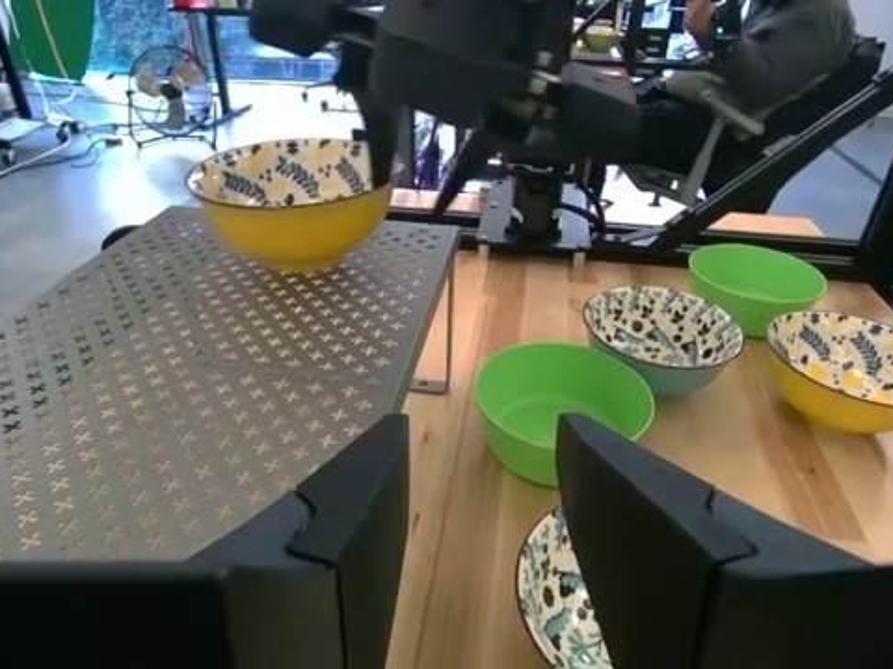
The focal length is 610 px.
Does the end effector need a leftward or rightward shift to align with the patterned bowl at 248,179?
left
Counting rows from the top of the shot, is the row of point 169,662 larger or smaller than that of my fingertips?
larger
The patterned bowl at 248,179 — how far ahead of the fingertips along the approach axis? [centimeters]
30.3cm
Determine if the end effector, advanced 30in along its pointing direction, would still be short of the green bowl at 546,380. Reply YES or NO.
NO
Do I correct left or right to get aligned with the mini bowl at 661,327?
right
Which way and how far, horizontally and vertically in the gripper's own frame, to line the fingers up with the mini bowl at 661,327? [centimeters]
right: 18.5cm, down: 11.1cm
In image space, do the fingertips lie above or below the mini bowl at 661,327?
below
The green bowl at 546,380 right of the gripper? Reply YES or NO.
YES
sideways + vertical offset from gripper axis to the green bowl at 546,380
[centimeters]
right: 7.6cm, down: 13.1cm
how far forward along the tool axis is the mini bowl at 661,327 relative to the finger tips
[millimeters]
394mm
